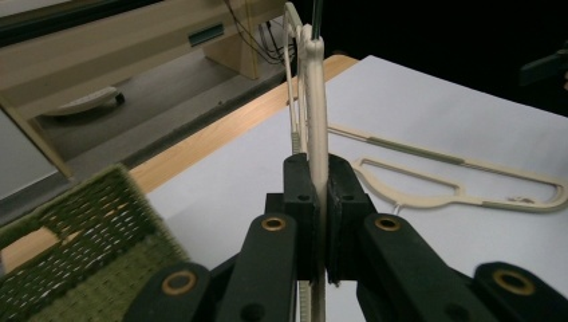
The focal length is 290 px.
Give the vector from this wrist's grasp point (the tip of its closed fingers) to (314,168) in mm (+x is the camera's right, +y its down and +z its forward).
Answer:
(0, -5, -24)

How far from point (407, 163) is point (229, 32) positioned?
1422 millimetres

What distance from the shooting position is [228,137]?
22.13 inches

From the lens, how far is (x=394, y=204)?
1.326ft

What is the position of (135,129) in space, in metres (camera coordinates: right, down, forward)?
(-0.802, -0.171, 1.564)

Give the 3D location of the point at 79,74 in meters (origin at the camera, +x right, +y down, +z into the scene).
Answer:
(-0.858, -0.363, 1.207)

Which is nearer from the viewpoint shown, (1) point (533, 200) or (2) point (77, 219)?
(2) point (77, 219)

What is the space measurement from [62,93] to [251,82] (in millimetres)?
982

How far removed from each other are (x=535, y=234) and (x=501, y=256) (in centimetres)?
6.1

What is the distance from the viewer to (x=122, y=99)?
5.766 feet

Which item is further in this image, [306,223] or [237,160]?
[237,160]

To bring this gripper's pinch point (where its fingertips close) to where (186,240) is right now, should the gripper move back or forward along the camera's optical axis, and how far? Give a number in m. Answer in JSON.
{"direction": "forward", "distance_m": 0.270}

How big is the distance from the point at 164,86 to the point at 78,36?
732mm

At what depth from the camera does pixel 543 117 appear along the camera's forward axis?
0.513 meters

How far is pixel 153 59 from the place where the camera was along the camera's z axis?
1380mm

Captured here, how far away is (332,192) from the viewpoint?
85 millimetres

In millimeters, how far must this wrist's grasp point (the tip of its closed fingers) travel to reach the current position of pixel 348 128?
429

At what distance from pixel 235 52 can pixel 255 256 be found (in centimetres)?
194.6

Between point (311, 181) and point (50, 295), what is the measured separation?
400mm

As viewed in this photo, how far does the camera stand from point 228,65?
1983 mm

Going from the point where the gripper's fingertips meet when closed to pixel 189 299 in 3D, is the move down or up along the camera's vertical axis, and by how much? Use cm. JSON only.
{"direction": "down", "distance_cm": 1.7}

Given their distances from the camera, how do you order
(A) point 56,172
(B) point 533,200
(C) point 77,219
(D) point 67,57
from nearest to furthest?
(C) point 77,219
(B) point 533,200
(D) point 67,57
(A) point 56,172

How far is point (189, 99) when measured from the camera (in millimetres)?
1736

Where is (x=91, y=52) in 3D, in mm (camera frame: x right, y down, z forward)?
(-799, -449, 1196)

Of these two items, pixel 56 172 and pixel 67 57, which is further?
pixel 56 172

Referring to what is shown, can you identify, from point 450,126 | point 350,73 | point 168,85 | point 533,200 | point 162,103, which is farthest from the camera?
point 168,85

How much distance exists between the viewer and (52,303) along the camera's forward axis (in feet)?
1.091
